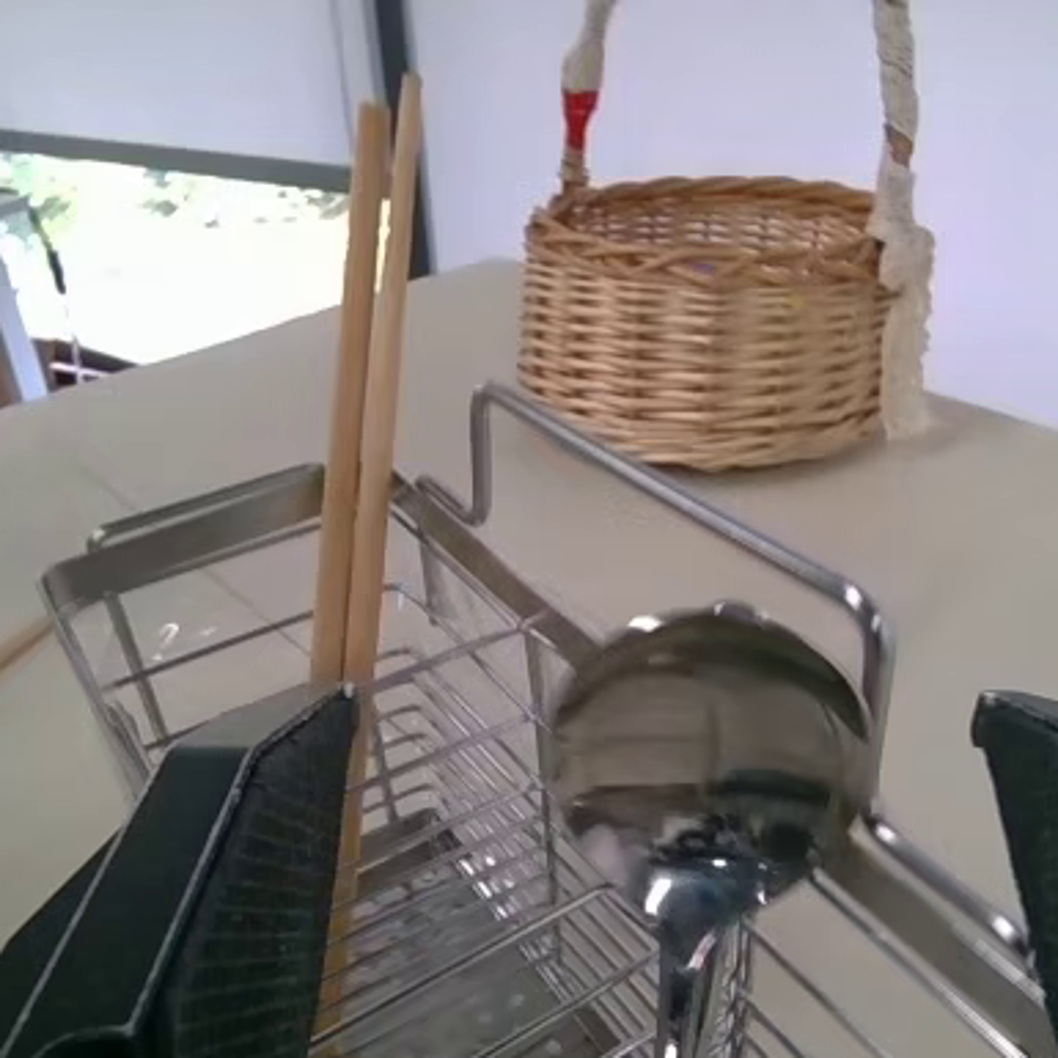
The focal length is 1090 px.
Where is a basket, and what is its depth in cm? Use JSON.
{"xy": [715, 322], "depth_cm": 53.7}
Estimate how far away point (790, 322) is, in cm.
53.6
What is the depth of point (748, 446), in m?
0.541
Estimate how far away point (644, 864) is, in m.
0.140
